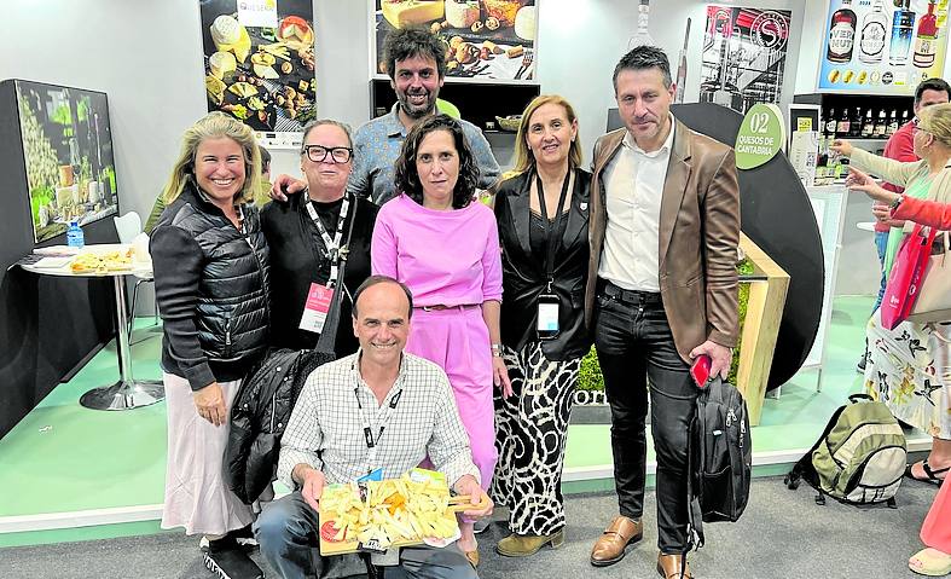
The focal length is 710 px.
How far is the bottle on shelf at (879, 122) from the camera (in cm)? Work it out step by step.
Endpoints: (883, 109), (876, 137)
Real size ≈ 24.8 cm
Size in the image = √((883 − 876)² + (137 − 109)²) = 29 px
Distance = focal length × real size / size in the image = 710 × 24.8 / 29 = 607.2 cm
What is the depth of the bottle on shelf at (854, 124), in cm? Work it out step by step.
Endpoints: (854, 106), (853, 137)
Real size ≈ 26.6 cm
Size in the image = √((854 − 853)² + (137 − 106)²) = 31 px
Distance = focal length × real size / size in the image = 710 × 26.6 / 31 = 609.2 cm
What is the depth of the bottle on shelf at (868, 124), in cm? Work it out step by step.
Endpoints: (871, 108), (864, 137)
Real size ≈ 24.8 cm
Size in the image = √((871 − 864)² + (137 − 108)²) = 30 px
Distance = focal length × real size / size in the image = 710 × 24.8 / 30 = 586.9 cm
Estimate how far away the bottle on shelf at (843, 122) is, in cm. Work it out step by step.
Endpoints: (845, 108), (842, 136)
Real size ≈ 23.9 cm
Size in the image = √((845 − 842)² + (136 − 108)²) = 28 px
Distance = focal length × real size / size in the image = 710 × 23.9 / 28 = 606.0 cm
